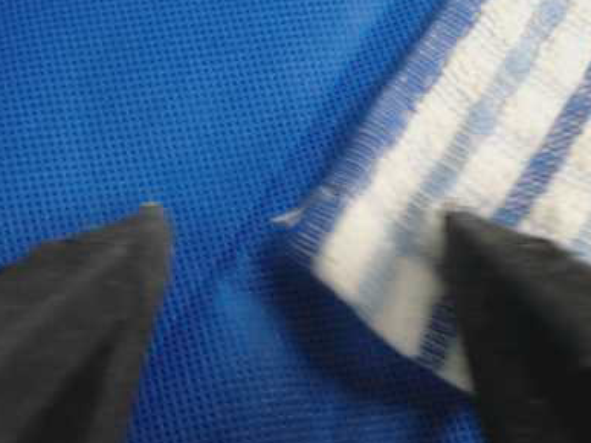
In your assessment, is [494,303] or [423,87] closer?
[494,303]

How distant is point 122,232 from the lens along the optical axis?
14.6 centimetres

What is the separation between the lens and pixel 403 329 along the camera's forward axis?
16.5 centimetres

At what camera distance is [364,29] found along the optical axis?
18.5cm

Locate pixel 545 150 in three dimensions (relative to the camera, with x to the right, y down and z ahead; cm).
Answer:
(4.6, -1.3, 17.8)

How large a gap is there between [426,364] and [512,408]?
0.100 ft

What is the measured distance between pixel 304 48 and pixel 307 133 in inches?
0.66

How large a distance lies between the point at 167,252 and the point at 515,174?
0.211ft

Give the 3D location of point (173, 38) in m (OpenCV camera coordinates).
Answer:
(-0.023, -0.034, 0.180)

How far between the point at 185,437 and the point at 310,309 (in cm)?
3.0

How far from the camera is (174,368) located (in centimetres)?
16.3

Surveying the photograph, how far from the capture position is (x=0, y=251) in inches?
6.48

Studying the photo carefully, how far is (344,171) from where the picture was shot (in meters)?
0.17

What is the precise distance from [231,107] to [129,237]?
41 mm

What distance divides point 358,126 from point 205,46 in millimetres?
32

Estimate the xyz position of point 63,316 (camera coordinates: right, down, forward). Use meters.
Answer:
(-0.027, 0.011, 0.114)

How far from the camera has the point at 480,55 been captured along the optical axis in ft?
0.60

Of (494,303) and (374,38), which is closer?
(494,303)

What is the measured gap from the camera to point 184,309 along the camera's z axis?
6.55 inches

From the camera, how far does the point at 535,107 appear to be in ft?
0.59

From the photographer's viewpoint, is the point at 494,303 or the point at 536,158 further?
the point at 536,158
